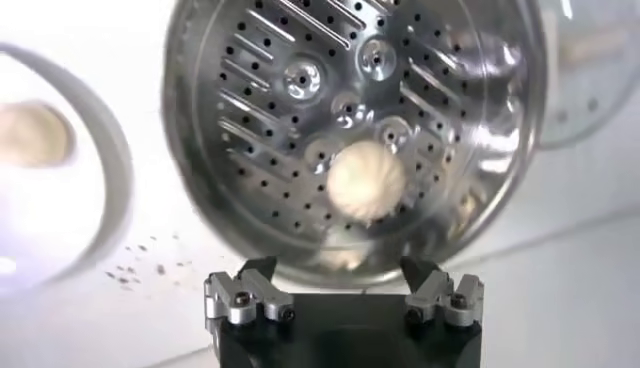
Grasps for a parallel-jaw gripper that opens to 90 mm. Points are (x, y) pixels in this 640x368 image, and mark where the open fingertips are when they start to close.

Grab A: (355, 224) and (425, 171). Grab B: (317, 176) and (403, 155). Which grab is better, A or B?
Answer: B

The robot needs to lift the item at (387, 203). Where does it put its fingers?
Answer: [[330, 211], [396, 146]]

